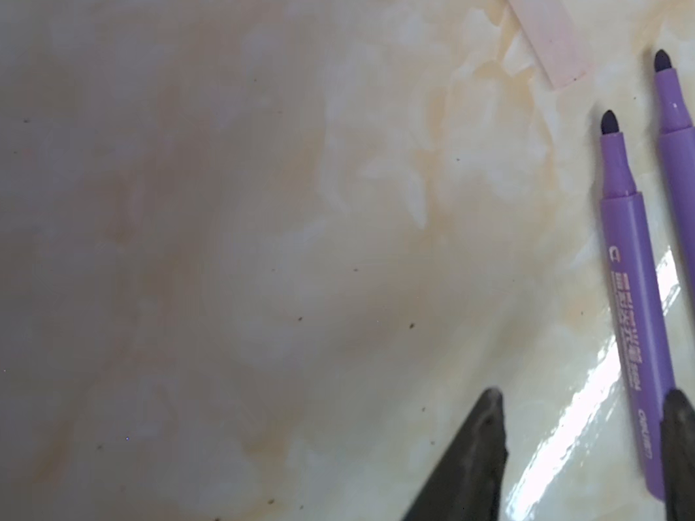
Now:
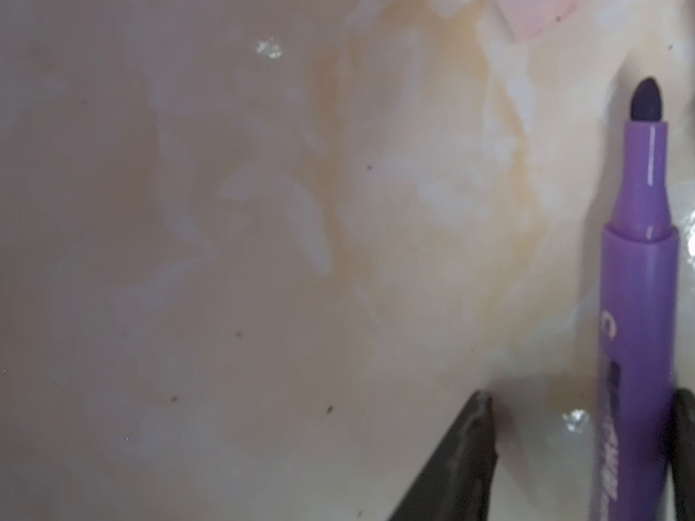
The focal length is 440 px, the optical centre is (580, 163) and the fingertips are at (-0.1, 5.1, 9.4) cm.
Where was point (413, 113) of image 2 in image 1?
[487, 128]
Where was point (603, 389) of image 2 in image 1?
[615, 295]
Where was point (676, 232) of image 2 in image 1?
[641, 197]
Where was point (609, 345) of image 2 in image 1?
[616, 267]
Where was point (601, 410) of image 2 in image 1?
[618, 308]
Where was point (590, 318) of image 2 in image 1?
[592, 257]
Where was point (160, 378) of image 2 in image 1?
[292, 302]
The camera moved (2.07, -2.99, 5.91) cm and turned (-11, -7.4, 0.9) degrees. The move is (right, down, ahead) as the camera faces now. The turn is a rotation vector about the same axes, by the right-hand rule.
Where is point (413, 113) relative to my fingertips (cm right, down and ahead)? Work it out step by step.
Match in image 1: (487, 128)
Lens distortion: small
With the camera's turn undone = (487, 128) rotated by (11, 7.4, -0.9) degrees = (542, 43)
Parallax in x = 542 - 413 = 129 px
Pixels from centre = 542 - 580 = -38 px
Depth = (focal length * move right - pixels from centre * move ahead) / parallax = (440 * 2.07 - (-38) * 5.91) / 129 = (910.8 - (-224.58)) / 129 = 1135.38 / 129 = 8.8 cm
Right of the camera = (x - centre x) * depth / focal length = (413 - 580) * 8.8 / 440 = -3.3 cm
Down from the camera = (y - centre y) * depth / focal length = (113 - 163) * 8.8 / 440 = -1.0 cm
Offset = (right, down, depth) - fingertips = (-3.3, -1.0, 8.8) - (-0.1, 5.1, 9.4) = (-3.2, -6.1, -0.6) cm
Between the fingers? no
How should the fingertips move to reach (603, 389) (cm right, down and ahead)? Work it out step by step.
Match in image 1: (615, 295)
Lens distortion: small
With the camera's turn undone = (615, 295) rotated by (11, 7.4, -0.9) degrees = (672, 207)
Parallax in y = 207 - 389 = -182 px
Pixels from centre = 207 - 163 = 44 px
Depth = (focal length * move down - pixels from centre * move ahead) / parallax = (440 * (-2.99) - 44 * 5.91) / (-182) = (-1315.6 - 260.04) / (-182) = -1575.64 / (-182) = 8.7 cm
Right of the camera ≈ 0.5 cm
Down from the camera ≈ 4.2 cm
Offset = (right, down, depth) - fingertips = (0.5, 4.2, 8.7) - (-0.1, 5.1, 9.4) = (0.6, -0.9, -0.7) cm
Between the fingers? maybe
